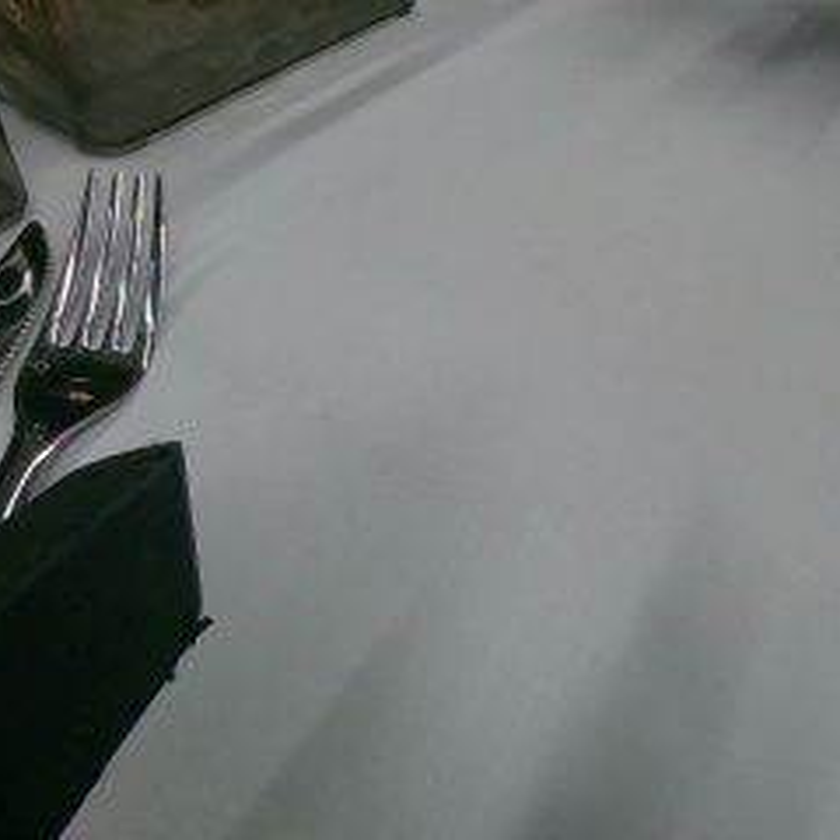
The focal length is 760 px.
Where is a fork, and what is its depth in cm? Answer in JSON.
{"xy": [82, 372], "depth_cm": 15.9}
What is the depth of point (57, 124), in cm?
20.5
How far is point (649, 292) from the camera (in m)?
0.207
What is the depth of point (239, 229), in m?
0.197
